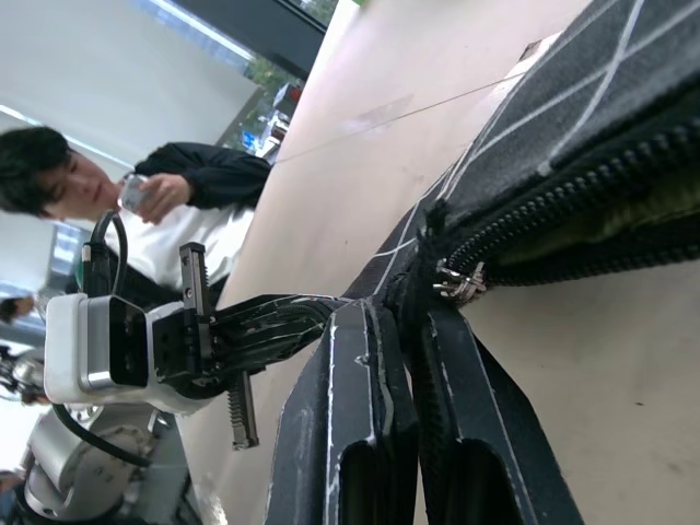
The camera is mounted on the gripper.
Let me know the depth of the spot at [330, 375]. Answer in centimeters. Leave out the unit.
Answer:
6.5
What is the Euclidean distance between the spot at [467, 290] and the spot at [557, 221]? Answer in centimeters. Leave out the unit.
Answer:
2.2
From where this photo was taken, how far away is the spot at [58, 299]? Answer in centimeters. Leave out the unit.
Answer:
18.5
